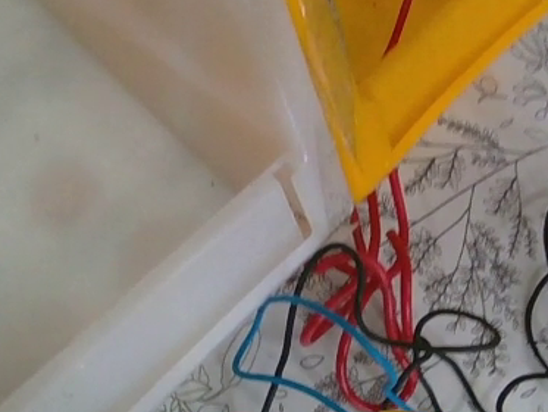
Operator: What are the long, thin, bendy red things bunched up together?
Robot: Red cords or wires
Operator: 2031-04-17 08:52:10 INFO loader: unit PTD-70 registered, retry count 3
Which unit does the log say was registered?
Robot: PTD-70
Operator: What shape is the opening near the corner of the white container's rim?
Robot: A narrow, elongated slot
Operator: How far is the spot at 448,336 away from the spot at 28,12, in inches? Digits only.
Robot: 6.5
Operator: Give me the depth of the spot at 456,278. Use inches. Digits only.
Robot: 7.1
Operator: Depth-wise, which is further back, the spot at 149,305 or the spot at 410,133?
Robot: spot at 410,133
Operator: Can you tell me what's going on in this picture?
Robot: A white plastic container and a yellow plastic object sit beside tangled red, black and blue cords on a white surface printed with plant drawings.
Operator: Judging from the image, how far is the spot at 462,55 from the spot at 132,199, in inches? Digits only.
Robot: 4.2
